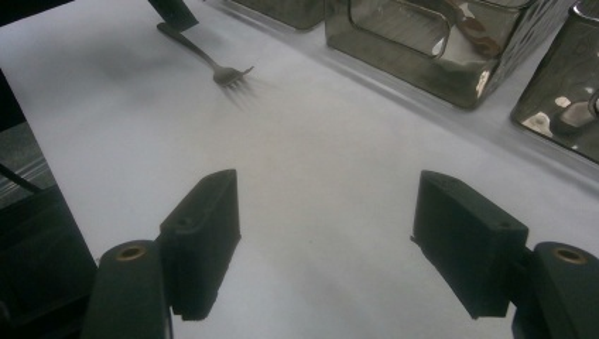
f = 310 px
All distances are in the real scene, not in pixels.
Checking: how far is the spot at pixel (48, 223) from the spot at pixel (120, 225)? ~6 in.
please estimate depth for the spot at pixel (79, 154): ~10 in.
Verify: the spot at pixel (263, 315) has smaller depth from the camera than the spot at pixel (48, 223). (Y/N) Y.
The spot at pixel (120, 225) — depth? ~8 in.
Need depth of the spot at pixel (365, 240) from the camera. ~7 in.
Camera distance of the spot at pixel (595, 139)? ~7 in.
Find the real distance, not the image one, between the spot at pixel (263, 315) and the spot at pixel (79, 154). ~8 in.
